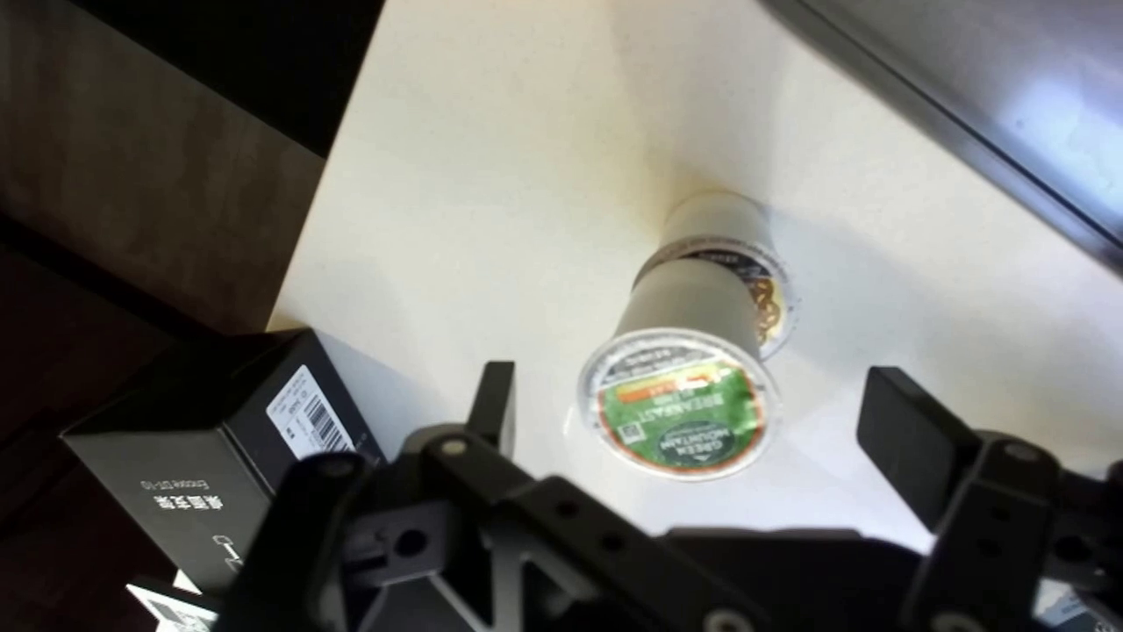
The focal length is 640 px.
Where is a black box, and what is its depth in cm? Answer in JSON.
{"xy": [235, 406], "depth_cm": 25.2}
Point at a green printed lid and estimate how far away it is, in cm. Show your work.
Pixel: (676, 393)
Endpoints: (584, 371), (772, 434)
Span in the image = √((772 - 584)² + (434 - 371)²) = 198 px
True span ≈ 4.7 cm
Depth = focal length · true span / span in the image = 640 · 4.7 / 198 = 15.2 cm
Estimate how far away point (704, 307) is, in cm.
15.4
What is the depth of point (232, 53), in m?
1.183
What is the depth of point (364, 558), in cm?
10.5
